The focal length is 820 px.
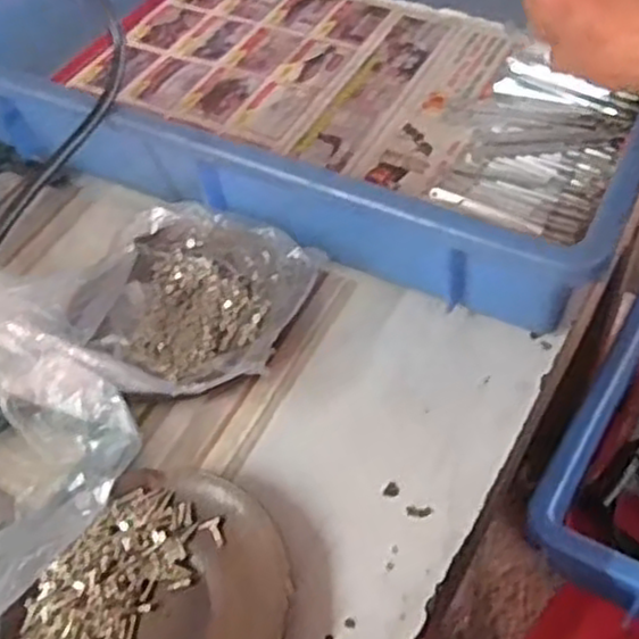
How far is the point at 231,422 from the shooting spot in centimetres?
41.0

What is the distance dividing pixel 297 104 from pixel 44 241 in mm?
189

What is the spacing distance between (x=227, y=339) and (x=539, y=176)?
21.0 cm

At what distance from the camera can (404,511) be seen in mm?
369

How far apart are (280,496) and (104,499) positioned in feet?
0.255

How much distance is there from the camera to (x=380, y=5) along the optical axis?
2.052 feet

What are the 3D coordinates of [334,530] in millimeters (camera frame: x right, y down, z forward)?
(7, 94, 366)

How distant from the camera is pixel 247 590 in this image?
34.3cm

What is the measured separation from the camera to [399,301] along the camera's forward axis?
443 millimetres

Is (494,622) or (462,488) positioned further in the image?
(494,622)

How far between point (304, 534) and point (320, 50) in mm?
366

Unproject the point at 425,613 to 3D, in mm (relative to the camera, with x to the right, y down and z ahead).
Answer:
(44, 122, 341)

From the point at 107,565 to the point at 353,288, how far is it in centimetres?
19.1

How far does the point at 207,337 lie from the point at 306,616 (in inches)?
6.00

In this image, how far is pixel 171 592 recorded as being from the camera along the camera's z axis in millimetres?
348

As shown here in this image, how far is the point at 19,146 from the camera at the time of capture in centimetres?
52.0

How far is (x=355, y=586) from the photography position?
351 mm

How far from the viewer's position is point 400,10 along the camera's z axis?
61.8 centimetres

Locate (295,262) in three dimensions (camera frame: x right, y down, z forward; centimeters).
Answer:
(-1.2, -3.0, 41.6)

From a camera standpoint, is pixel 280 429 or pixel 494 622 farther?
pixel 494 622
